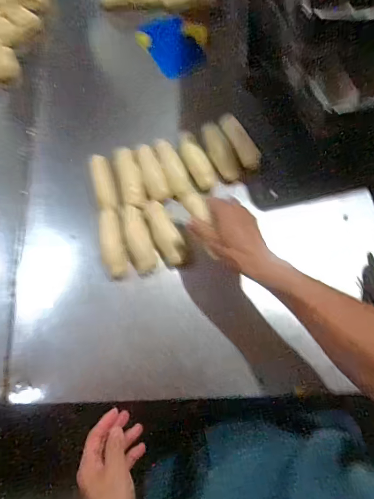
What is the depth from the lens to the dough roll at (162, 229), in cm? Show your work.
Edge pixels: (149, 201), (181, 265)
Physical size parallel to the image plane ≈ 11.3 cm
Size in the image = √((181 − 149)² + (265 − 201)²) = 72 px
Focal length ≈ 370 px
Distance from the camera = focal length × physical size ÷ size in the image = 370 × 11.3 ÷ 72 = 58.1 cm
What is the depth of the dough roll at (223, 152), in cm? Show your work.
Edge pixels: (205, 123), (237, 181)
Physical size parallel to the image plane ≈ 11.0 cm
Size in the image = √((237 − 205)² + (181 − 123)²) = 66 px
Distance from the camera = focal length × physical size ÷ size in the image = 370 × 11.0 ÷ 66 = 61.7 cm
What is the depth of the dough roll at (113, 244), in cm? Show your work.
Edge pixels: (103, 209), (119, 279)
Physical size parallel to the image plane ≈ 11.4 cm
Size in the image = √((119 − 103)² + (279 − 209)²) = 72 px
Distance from the camera = focal length × physical size ÷ size in the image = 370 × 11.4 ÷ 72 = 58.6 cm
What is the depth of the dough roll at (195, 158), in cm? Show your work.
Edge pixels: (180, 135), (213, 188)
Physical size parallel to the image plane ≈ 10.4 cm
Size in the image = √((213 − 180)² + (188 − 135)²) = 62 px
Distance from the camera = focal length × physical size ÷ size in the image = 370 × 10.4 ÷ 62 = 62.1 cm
